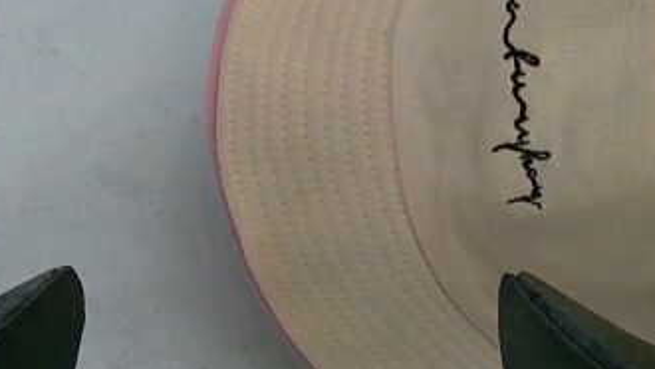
Operator: Is the pink hat seen at (221, 118) neither right of the centre nor in the exact middle of the photo?
Robot: yes
Operator: Sliding the pink hat seen at (221, 118) straight sideways in the image until it meets the tan hat seen at (642, 108), which direction would it travel: right or left?
Robot: right
Operator: To slide the tan hat seen at (642, 108) toward the centre of the photo, which side of it should you push on, left or right?
Robot: right
